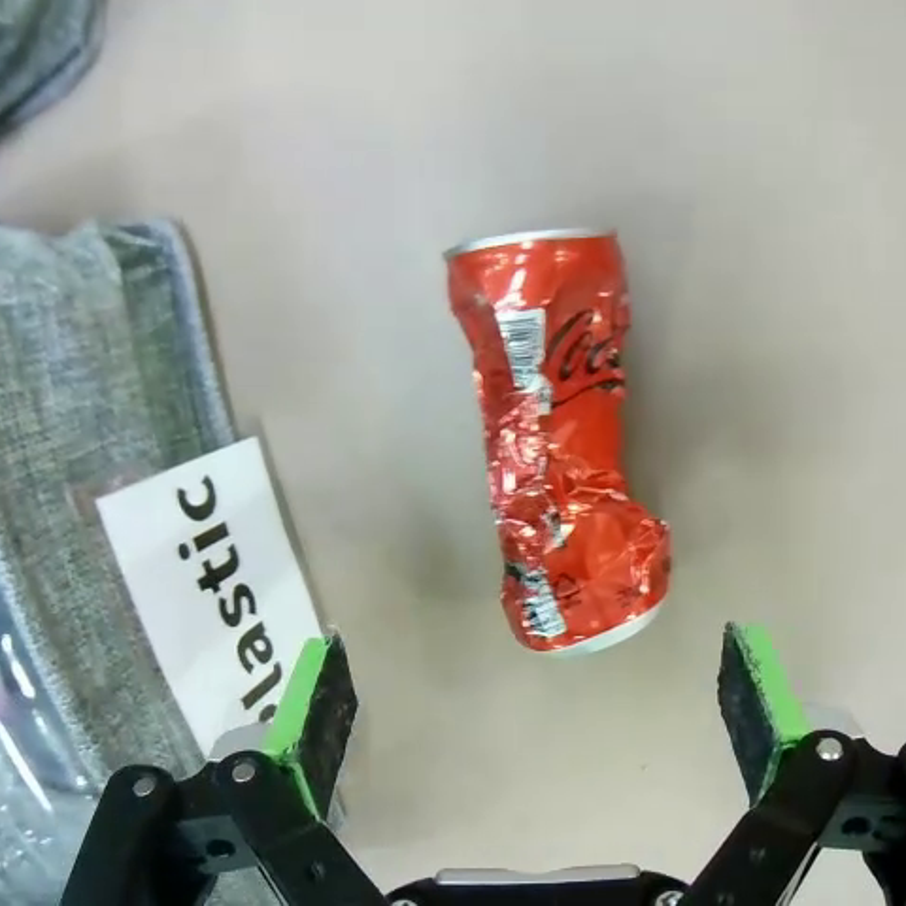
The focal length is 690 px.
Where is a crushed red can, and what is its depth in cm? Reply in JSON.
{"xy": [538, 297], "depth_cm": 17.0}
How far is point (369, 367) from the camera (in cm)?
22.5
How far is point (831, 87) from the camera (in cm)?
19.5
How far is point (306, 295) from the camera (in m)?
0.220
